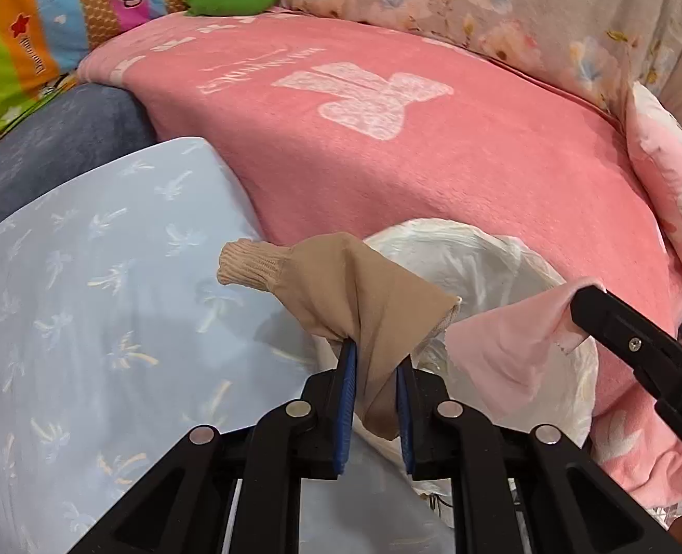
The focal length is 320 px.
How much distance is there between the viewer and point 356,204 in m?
0.361

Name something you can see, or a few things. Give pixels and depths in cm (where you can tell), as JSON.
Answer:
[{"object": "blue sheet", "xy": [85, 301]}, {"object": "tan sock", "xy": [365, 301], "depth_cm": 11.5}]

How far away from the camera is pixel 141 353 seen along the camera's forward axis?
0.216 m

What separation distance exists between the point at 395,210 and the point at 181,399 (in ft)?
0.910

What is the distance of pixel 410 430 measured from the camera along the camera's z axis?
7.2 centimetres

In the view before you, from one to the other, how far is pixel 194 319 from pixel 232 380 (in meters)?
0.061

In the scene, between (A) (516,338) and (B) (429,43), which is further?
(B) (429,43)

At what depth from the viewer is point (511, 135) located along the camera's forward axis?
399mm

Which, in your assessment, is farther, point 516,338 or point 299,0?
point 299,0

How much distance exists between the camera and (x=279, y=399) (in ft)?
0.692

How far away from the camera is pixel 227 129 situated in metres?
0.394

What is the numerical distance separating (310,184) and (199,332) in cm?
22.7

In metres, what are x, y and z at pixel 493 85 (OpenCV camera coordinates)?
(0.306, -0.400, 0.520)

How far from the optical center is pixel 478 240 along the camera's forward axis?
301 millimetres

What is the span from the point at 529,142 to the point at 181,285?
0.498m

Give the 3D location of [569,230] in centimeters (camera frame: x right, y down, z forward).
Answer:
(25.7, -5.2, 29.3)

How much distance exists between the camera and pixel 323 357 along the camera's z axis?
221 millimetres

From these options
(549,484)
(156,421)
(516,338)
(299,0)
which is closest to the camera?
(549,484)
